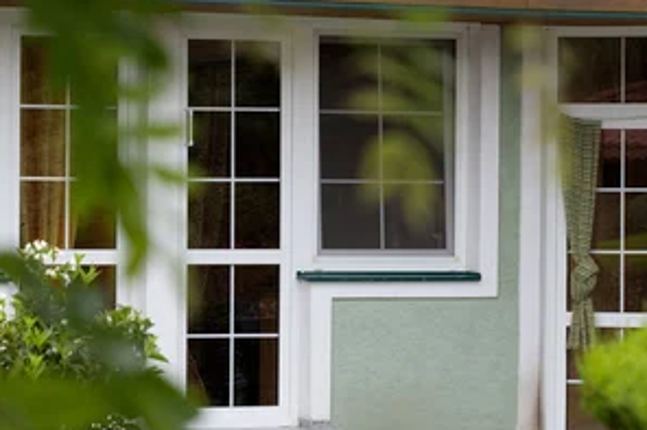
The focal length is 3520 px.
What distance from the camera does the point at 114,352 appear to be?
7.37 ft

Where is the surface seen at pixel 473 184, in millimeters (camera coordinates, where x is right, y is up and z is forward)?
(1003, 205, 23616)

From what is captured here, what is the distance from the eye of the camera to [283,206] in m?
23.0

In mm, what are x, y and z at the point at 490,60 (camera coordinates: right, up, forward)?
(1112, 1032, 23456)

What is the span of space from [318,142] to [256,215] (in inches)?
24.5

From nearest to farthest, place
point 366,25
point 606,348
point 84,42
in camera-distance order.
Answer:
point 84,42
point 606,348
point 366,25

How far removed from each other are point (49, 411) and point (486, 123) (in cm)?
2137

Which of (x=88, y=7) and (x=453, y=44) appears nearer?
(x=88, y=7)

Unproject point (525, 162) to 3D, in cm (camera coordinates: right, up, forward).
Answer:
(135, 35, 2361)

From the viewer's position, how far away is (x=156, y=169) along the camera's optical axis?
217cm

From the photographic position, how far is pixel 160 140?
7.09 ft

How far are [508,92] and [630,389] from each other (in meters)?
16.6

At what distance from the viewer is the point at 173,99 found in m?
22.3

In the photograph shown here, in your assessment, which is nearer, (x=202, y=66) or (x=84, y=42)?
(x=84, y=42)

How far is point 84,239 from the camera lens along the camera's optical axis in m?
22.5

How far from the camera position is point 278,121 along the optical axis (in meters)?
23.0

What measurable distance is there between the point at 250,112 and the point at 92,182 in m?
20.9

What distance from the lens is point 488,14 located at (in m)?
21.8

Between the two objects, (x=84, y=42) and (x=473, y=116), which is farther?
(x=473, y=116)

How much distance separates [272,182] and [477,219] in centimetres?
148

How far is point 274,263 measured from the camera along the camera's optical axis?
23151 millimetres

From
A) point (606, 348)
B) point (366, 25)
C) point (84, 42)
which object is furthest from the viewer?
point (366, 25)

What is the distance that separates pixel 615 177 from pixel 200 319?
9.87 feet
